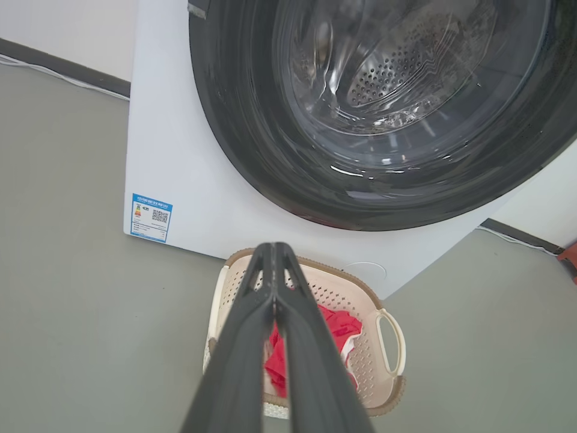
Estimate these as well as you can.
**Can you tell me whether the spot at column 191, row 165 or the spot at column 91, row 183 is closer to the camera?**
The spot at column 191, row 165.

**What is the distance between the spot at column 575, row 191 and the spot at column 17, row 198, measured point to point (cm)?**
About 164.6 cm.

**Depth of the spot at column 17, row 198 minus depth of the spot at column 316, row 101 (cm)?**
About 12.1 cm.

